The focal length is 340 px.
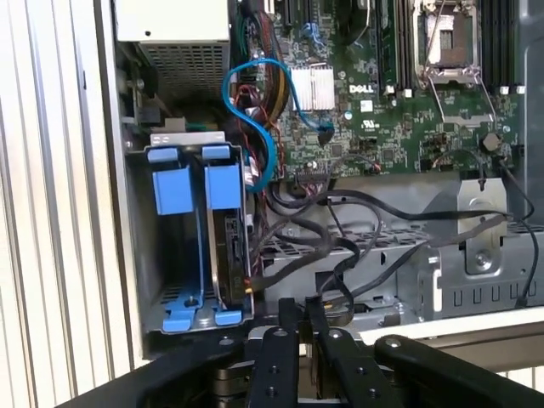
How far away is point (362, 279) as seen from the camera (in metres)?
0.287

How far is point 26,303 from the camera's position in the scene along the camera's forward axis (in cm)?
33.0

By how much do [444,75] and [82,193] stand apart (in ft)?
1.319

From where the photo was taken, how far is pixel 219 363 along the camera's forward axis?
0.352ft

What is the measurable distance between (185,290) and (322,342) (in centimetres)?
18.0

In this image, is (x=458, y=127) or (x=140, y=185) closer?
(x=140, y=185)

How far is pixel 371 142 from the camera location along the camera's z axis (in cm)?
35.8

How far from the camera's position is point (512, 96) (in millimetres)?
387

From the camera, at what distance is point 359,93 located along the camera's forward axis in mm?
359

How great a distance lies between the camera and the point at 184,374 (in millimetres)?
97

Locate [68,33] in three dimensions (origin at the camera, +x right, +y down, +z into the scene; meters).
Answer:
(-0.200, -0.172, 0.327)

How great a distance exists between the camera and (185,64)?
223 millimetres

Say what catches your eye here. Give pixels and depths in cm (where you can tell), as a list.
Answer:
- disk (228,248): 21.6 cm
- blue cable (269,149)

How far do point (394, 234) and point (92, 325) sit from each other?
0.322m

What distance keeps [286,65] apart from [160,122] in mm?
178

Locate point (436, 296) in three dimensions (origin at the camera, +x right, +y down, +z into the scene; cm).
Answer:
(11.4, 6.1, 23.1)

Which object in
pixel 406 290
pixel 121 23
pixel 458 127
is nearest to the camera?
pixel 121 23
